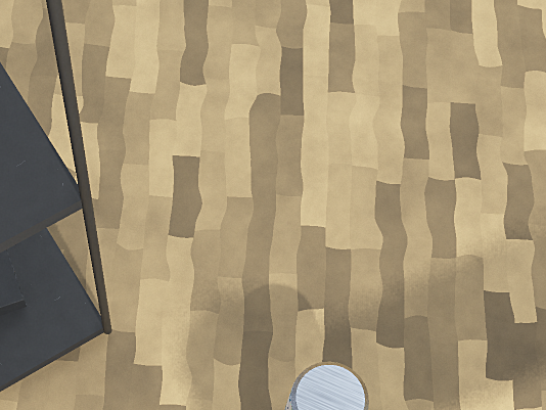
Determine whether point column 310, row 318 or point column 76, row 128 is closer to the camera.
[A] point column 76, row 128
[B] point column 310, row 318
-> A
In this image, is point column 79, row 173 over 10 in away from the camera?
[A] Yes
[B] No
-> A
From the camera, how far is point column 457, row 245?
[A] 47.7 in
[B] 22.8 in
[C] 10.9 in
[D] 5.2 in
-> A
